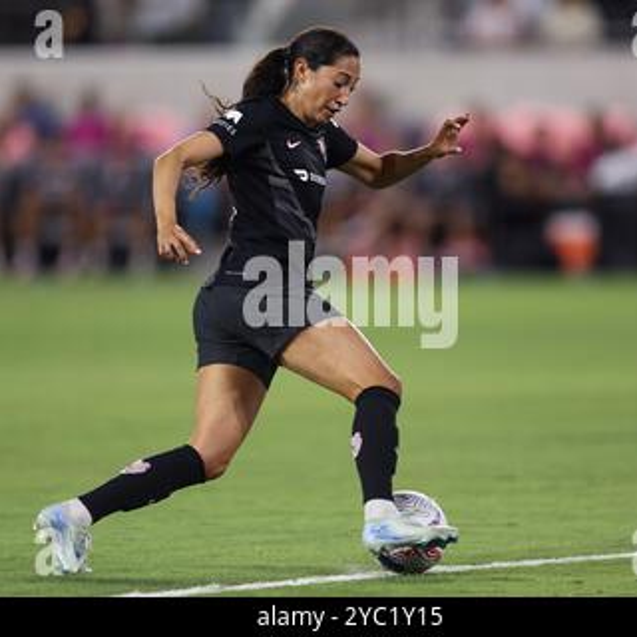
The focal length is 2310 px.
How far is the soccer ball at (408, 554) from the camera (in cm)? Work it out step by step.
Edges: (425, 493), (401, 574)
True span ≈ 34.2 cm
Apparent span = √((425 - 401)² + (574 - 493)²) = 84 px
Depth = focal length · true span / apparent span = 2310 · 34.2 / 84 = 940.5 cm
